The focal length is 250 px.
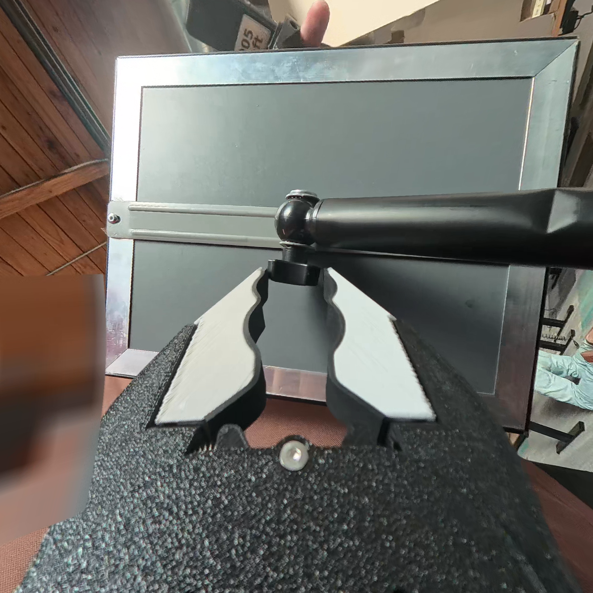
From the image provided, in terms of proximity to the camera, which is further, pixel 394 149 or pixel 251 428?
pixel 251 428

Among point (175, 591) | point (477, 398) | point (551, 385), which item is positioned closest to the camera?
point (175, 591)

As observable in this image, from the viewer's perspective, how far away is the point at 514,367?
155mm

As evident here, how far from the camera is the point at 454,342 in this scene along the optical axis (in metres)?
0.16

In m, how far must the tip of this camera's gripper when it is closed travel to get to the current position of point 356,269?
0.04

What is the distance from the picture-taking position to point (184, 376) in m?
0.07

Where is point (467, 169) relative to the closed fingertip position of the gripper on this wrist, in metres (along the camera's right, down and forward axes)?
(0.109, -0.067, 0.005)

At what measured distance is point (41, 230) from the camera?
70.88 inches

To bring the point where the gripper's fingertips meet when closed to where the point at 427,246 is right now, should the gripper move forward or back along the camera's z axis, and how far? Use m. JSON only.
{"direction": "back", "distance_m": 0.042}

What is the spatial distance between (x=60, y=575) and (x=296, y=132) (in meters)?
0.21

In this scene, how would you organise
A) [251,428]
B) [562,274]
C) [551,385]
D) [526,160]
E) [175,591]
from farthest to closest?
[562,274] > [551,385] > [251,428] > [526,160] > [175,591]

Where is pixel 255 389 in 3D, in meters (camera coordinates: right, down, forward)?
(-0.012, 0.027, 0.071)

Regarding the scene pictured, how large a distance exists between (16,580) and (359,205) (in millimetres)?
294

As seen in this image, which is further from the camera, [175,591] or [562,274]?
[562,274]

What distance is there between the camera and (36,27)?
5.212 feet

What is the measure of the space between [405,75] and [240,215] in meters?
0.14

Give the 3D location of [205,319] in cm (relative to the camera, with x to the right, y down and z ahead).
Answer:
(-3.5, 0.9, 9.6)

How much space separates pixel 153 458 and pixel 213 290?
0.13 meters

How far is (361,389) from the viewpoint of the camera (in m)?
0.07

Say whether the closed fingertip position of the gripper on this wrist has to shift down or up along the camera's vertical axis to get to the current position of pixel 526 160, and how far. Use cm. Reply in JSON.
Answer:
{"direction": "up", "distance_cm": 6.9}

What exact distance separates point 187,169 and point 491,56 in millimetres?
208

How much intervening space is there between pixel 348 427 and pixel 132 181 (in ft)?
0.71

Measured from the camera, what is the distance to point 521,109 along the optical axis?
15.3cm

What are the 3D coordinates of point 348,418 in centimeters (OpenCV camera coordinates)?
(1.5, 3.5, 7.1)

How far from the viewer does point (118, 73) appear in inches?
7.26

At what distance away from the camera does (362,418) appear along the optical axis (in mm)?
66

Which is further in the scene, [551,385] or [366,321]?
[551,385]
